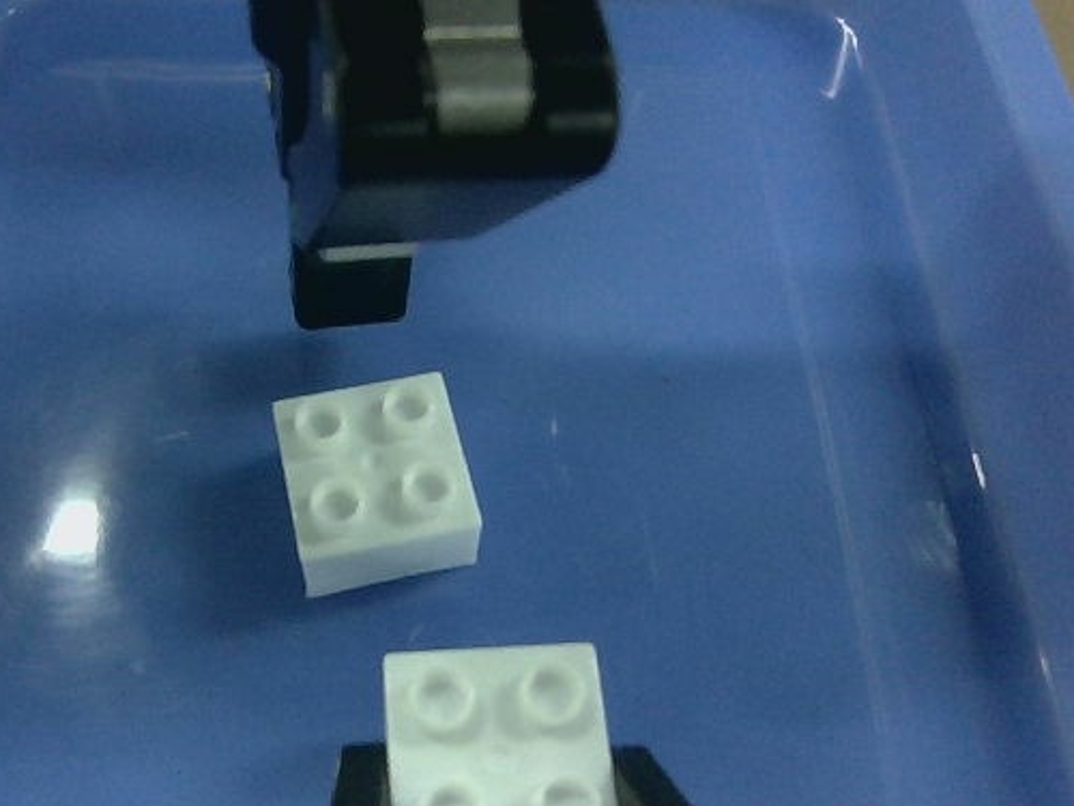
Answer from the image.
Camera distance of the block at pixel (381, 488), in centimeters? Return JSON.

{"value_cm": 17.6}

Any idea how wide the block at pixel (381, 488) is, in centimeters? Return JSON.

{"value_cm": 3.2}

